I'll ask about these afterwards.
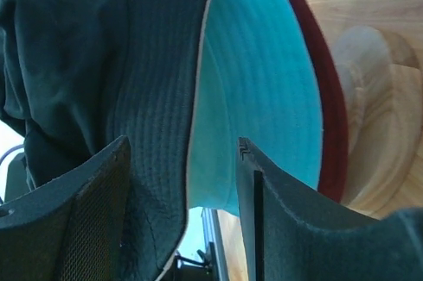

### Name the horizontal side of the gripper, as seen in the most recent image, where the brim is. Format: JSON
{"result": "right"}

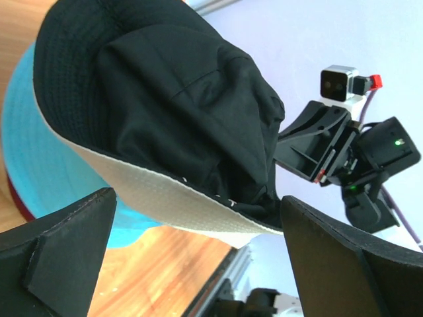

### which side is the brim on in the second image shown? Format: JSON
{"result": "left"}

